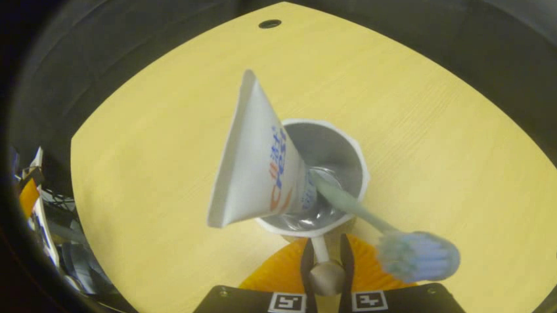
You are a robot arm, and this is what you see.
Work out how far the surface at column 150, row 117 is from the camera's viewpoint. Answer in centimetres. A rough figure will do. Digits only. 35
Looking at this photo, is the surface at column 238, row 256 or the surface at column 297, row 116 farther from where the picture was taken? surface at column 297, row 116
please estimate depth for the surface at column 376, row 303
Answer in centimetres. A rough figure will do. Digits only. 6
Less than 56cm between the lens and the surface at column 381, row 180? Yes.
